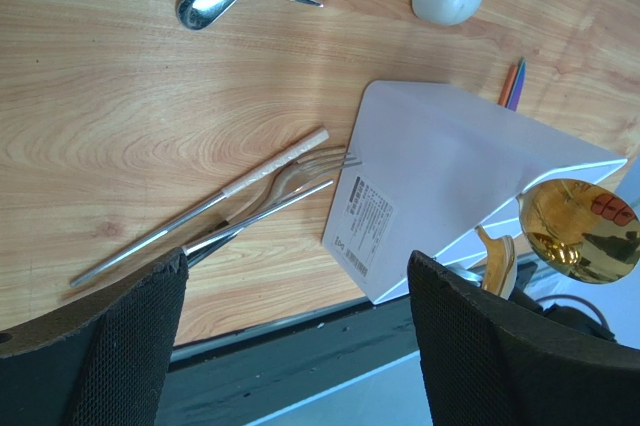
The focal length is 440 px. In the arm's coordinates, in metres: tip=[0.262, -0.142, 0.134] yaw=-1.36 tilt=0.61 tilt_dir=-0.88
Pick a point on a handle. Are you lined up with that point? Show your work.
Handle: at (203, 6)
Spot straight below the gripper: (174, 123)
Gap right in the image ~ 0.021 m
Gap up in the image ~ 0.059 m
Image right, in the arm's axes = (cos(yaw), sin(yaw)) = (cos(-1.36), sin(-1.36)) = (0.209, -0.978)
Image up, in the arm's axes = (-sin(yaw), cos(yaw)) = (0.978, 0.209)
Move = gap right * image right + gap up * image up = 0.021 * (0.209, -0.978) + 0.059 * (0.978, 0.209) = (0.062, -0.008) m
New position = tip + move = (0.262, -0.142) + (0.062, -0.008) = (0.324, -0.150) m
Distance to move = sqrt(0.062**2 + (-0.008)**2) = 0.063 m
Lined up (within 0.02 m)? 0.063 >= 0.02, so no
